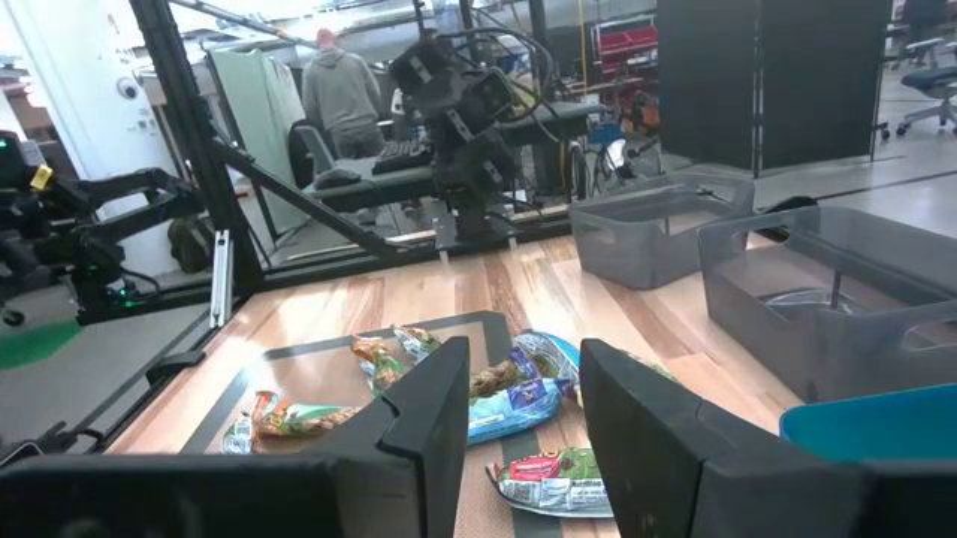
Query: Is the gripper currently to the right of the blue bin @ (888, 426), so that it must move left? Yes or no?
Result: no
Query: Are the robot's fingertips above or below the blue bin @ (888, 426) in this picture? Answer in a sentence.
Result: In the picture, the robot's fingertips are above the blue bin @ (888, 426).
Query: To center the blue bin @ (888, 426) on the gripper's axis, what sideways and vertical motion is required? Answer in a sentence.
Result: In the tool frame, pointing the fingers straight at the blue bin @ (888, 426) calls for a shift of 7.5 inches right and 3.9 inches down.
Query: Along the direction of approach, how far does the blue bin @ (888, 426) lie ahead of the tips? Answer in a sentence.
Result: The blue bin @ (888, 426) lies ahead of the gripper tips, along the gripper axis, by 3.9 inches.
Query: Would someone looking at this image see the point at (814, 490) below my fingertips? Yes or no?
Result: Yes.
